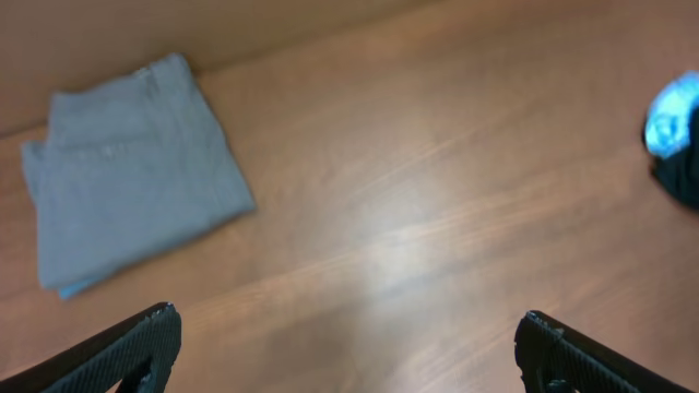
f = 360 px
How far from the camera would you say the folded grey-green garment located at <132, 176> is?
A. 28.0 inches
B. 18.8 inches
B
Say how far the spot at pixel <119, 289> is from the folded grey-green garment located at <132, 176>.
A. 13.2 inches
B. 25.9 inches
C. 6.8 inches
C
Are the camera and the spot at pixel <369, 333> separated by more than 7.9 inches?
A. Yes
B. No
A
camera to the spot at pixel <215, 193> distance pls
A. 19.4 inches
B. 5.9 inches
C. 3.3 inches
D. 10.7 inches
A
Say the depth of the spot at pixel <411, 356>.
A. 18.7 inches
B. 10.1 inches
A
